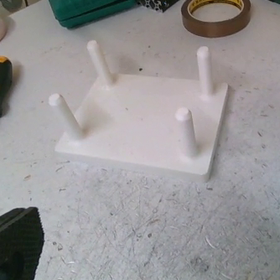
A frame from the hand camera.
the plate near (x=143, y=119) horizontal side vs hand = left
forward reach from fingertips to the plate near (x=143, y=119) = 9.1 inches
